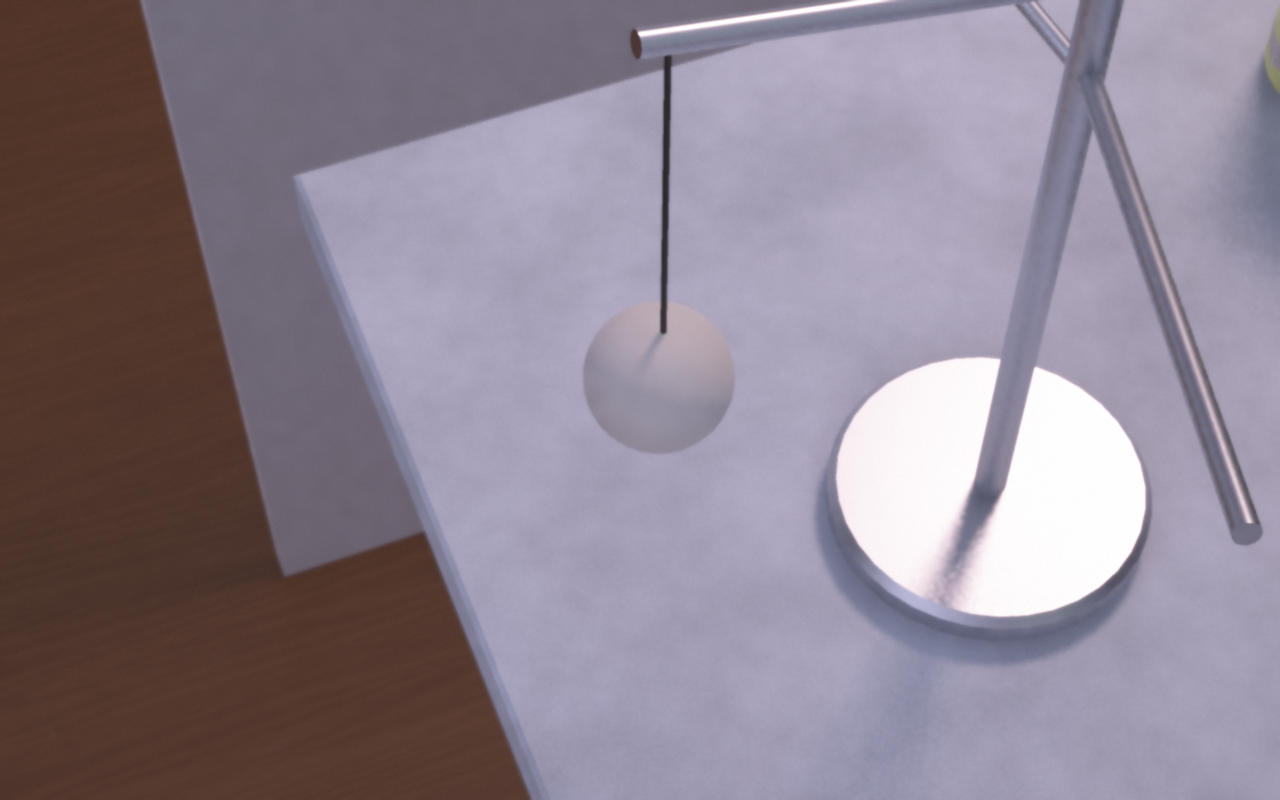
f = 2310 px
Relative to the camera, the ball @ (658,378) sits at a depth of 626 mm.
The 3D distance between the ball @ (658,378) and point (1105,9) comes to 153 mm.
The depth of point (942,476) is 768 mm.
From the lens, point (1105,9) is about 578 mm away.
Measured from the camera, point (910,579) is 746 mm away.
